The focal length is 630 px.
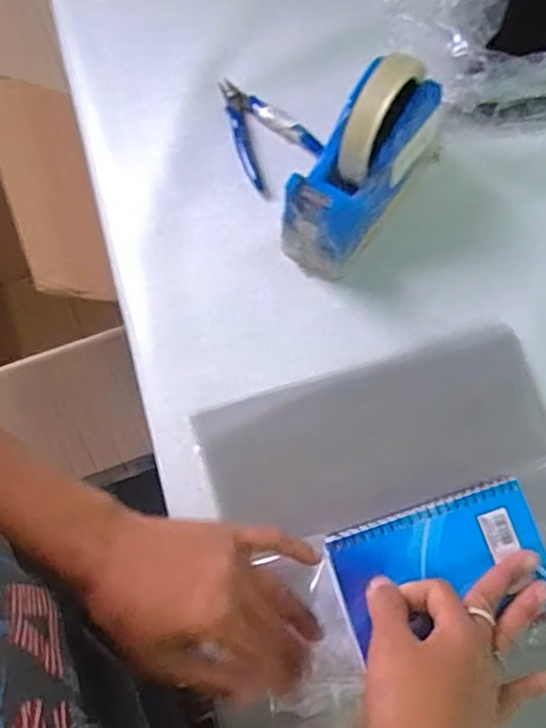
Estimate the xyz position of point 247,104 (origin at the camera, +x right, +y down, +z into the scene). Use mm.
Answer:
(-20, -231, 579)

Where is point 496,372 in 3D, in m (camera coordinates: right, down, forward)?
(0.170, 0.007, 0.467)

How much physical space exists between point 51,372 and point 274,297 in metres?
0.269

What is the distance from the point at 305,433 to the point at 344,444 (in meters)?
0.030

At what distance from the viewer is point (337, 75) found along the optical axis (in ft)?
1.894

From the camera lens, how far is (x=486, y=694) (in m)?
0.316

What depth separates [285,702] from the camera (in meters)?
0.406

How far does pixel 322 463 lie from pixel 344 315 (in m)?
0.121

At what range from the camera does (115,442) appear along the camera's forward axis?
683 millimetres

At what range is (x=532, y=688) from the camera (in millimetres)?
350

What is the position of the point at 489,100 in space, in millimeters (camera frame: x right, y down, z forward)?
(174, -210, 502)

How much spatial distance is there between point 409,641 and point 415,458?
165 millimetres

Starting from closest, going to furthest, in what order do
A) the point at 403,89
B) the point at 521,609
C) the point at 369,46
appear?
the point at 521,609 → the point at 403,89 → the point at 369,46

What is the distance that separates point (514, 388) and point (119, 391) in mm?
402

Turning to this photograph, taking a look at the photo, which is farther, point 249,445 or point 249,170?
point 249,170

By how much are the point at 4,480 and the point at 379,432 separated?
255 mm

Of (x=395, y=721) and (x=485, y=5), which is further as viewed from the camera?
(x=485, y=5)

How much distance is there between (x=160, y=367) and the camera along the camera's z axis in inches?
20.10

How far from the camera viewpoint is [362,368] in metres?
0.489

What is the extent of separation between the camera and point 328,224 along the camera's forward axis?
0.470 meters

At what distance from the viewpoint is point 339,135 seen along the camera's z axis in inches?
18.87

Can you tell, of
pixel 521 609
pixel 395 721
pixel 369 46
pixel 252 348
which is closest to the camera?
pixel 395 721
